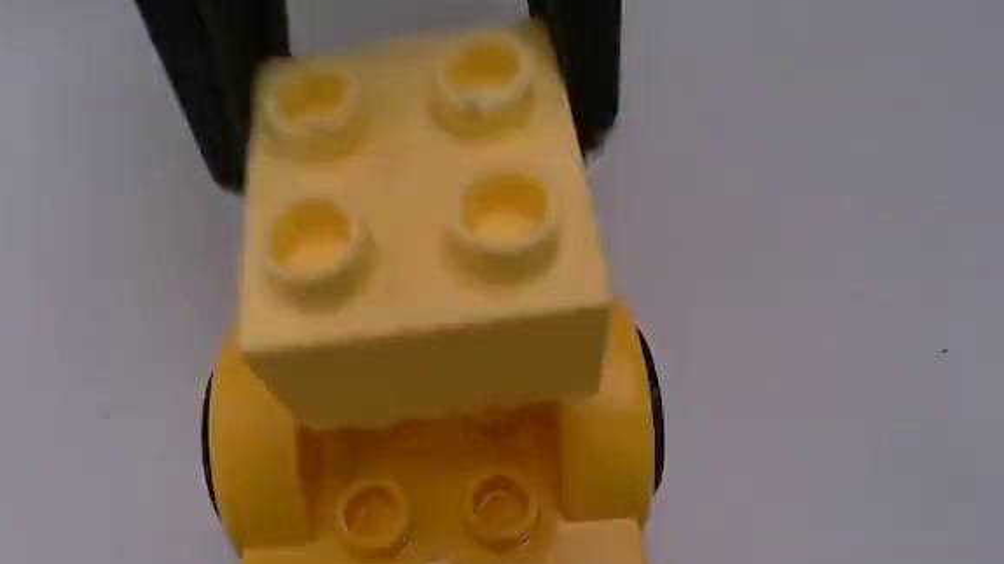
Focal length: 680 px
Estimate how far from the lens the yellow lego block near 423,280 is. approx. 5.9 cm
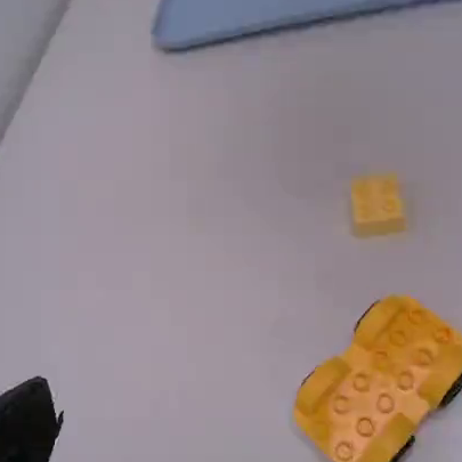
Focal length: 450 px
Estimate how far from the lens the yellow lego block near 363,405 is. approx. 22.3 cm
